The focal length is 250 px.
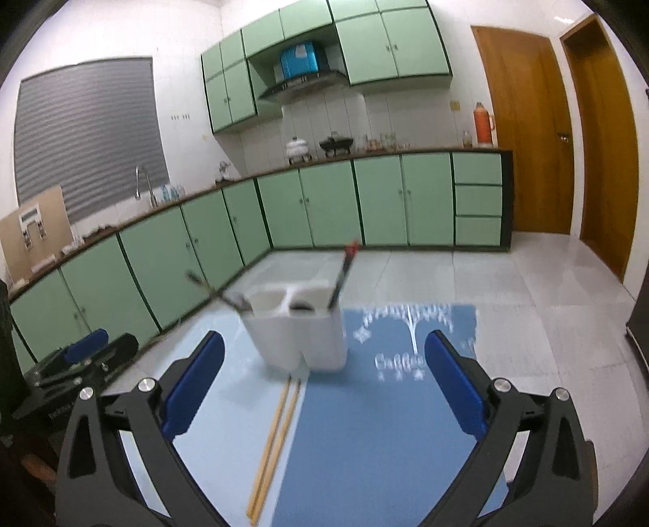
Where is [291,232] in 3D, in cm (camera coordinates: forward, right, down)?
(227.1, -31.4, -30.1)

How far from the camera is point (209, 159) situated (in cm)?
223.8

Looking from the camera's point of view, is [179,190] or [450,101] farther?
[179,190]

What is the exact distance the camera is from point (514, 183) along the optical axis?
170.4 centimetres

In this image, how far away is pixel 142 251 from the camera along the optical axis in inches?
48.02

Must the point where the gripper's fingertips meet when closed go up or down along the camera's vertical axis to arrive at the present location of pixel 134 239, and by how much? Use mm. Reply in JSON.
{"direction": "up", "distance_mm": 189}

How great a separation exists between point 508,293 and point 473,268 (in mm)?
351

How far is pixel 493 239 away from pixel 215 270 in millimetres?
2105

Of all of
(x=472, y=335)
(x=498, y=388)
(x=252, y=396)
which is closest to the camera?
(x=498, y=388)

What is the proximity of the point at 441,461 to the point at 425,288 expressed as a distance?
1.307 metres

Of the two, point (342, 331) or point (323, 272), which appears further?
point (323, 272)

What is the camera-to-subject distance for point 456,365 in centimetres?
8.0

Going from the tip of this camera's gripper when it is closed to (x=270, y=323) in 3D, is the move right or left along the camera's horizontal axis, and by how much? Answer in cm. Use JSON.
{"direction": "left", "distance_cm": 7.8}

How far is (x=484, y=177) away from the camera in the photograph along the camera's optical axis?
1.391 meters

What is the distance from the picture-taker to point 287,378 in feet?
1.194

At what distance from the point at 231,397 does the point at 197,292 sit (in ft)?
4.827

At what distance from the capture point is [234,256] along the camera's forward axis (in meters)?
1.960

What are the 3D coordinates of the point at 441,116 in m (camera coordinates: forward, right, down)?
(1.731, 1.018, -1.302)

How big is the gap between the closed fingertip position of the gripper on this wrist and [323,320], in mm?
187

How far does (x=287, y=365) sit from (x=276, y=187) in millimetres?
1967

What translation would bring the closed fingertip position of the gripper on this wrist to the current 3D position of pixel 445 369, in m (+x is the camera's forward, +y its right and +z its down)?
(-0.042, 0.048, 0.006)

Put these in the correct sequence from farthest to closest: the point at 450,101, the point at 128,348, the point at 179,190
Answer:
the point at 179,190
the point at 450,101
the point at 128,348

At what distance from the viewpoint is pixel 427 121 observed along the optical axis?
71.02 inches

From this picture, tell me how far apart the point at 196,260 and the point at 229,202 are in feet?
1.923

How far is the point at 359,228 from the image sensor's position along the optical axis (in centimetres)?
198.5

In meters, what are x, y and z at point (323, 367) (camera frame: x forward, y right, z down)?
(0.366, -0.003, 0.159)

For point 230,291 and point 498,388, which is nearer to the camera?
point 498,388
